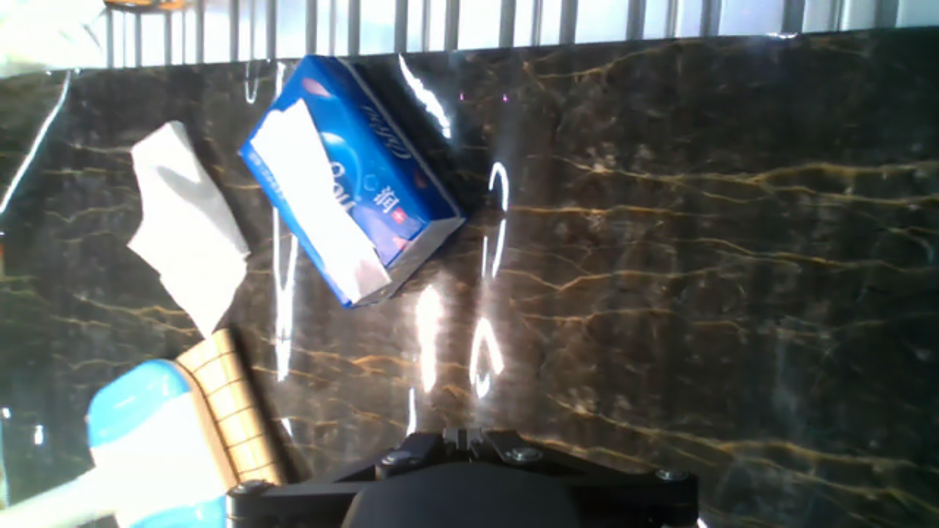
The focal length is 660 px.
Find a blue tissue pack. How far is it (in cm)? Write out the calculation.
Pixel: (389, 192)
Opposite edges: (280, 96), (413, 272)
Apparent span = √((413 − 280)² + (272 − 96)²) = 221 px
Actual span ≈ 14.4 cm
Depth = focal length × actual span / apparent span = 660 × 14.4 / 221 = 43.0 cm
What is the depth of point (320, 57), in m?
0.429
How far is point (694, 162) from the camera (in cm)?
35.8
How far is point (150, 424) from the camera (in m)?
0.559
